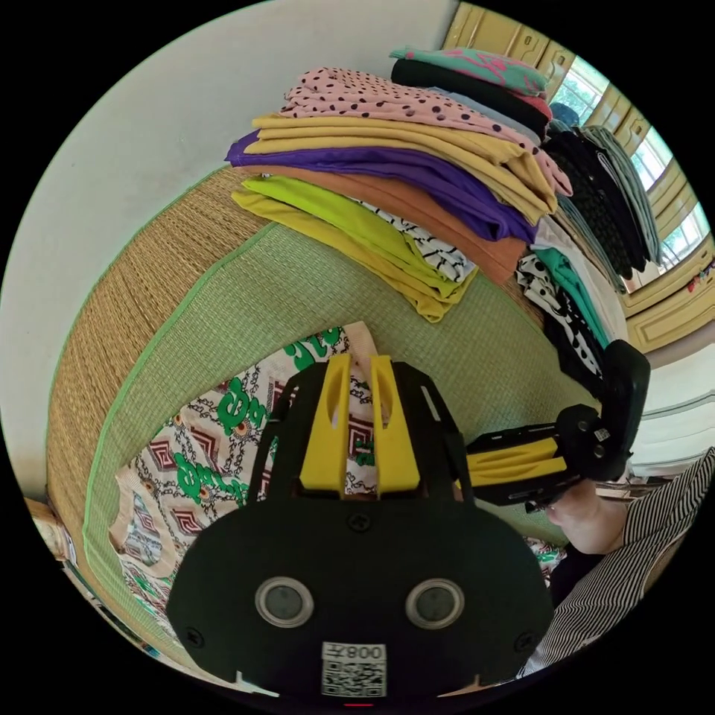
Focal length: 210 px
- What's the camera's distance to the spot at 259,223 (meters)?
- Approximately 0.245 m.
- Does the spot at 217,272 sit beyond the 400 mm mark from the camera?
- No.
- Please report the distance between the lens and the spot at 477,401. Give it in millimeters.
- Approximately 224 mm.
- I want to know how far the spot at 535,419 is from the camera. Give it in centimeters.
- Approximately 22.9 cm.
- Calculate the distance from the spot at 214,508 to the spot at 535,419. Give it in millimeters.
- Approximately 416 mm.
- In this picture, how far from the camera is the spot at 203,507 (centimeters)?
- Approximately 15.7 cm.
